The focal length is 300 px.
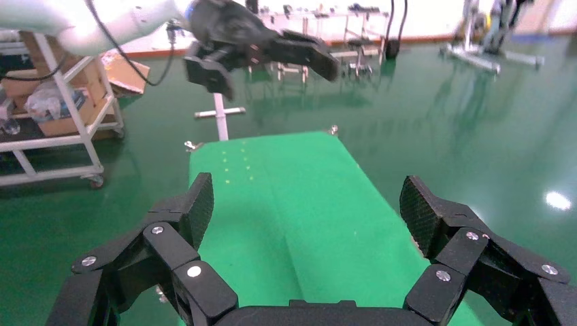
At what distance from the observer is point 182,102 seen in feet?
11.769

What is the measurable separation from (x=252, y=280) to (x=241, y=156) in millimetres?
581

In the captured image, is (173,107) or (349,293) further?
(173,107)

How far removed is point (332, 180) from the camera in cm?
103.6

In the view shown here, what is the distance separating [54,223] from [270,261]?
74.78 inches

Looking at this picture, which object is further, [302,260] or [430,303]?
[302,260]

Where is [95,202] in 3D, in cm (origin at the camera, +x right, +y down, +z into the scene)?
(-139.0, 25.5, 209.9)

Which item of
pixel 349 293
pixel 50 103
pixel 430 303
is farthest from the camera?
pixel 50 103

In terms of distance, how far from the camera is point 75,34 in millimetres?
539

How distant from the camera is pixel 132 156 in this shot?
2.598m

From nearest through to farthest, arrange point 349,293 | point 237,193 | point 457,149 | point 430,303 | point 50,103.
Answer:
point 430,303
point 349,293
point 237,193
point 50,103
point 457,149

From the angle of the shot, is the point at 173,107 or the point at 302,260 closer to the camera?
the point at 302,260

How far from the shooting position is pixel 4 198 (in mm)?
2185

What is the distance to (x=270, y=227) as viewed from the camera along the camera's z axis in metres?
0.874

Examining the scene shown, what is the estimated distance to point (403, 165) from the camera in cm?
258.4

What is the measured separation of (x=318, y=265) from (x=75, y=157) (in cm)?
246.3

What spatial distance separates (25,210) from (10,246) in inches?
13.77

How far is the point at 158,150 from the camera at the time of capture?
2671 millimetres

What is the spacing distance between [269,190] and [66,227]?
166.7cm

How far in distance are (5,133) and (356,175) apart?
7.844 ft

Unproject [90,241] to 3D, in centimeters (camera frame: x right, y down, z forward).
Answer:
(-122.1, 45.9, 179.3)

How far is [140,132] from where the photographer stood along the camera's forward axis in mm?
2975

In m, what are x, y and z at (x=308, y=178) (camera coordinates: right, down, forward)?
(0.064, 0.043, 1.058)
